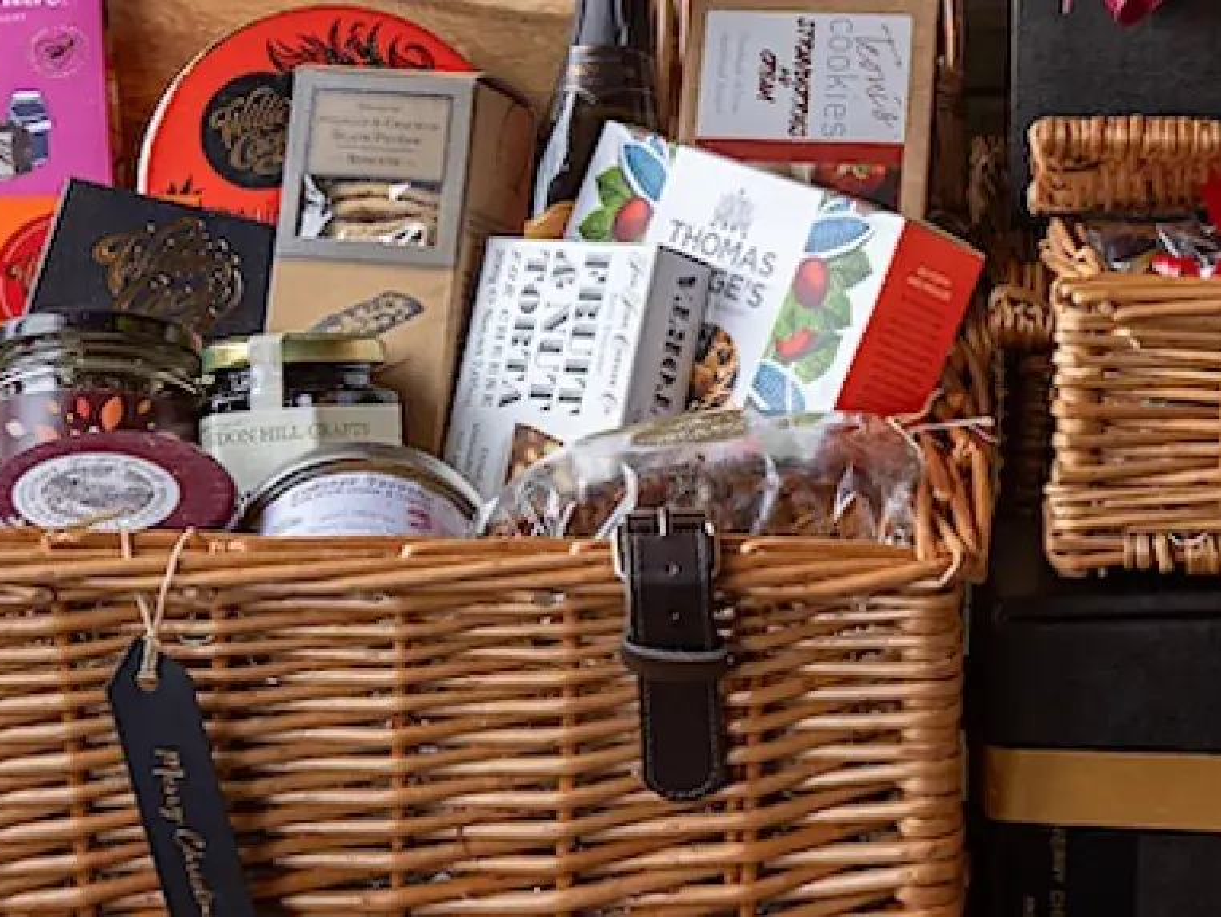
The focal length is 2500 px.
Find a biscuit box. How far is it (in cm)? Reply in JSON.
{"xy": [789, 278], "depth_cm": 91.9}
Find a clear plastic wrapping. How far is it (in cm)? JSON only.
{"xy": [726, 479], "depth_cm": 82.4}
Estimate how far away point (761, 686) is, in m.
0.761
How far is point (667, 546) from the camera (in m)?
0.733
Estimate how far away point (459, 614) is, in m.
0.750
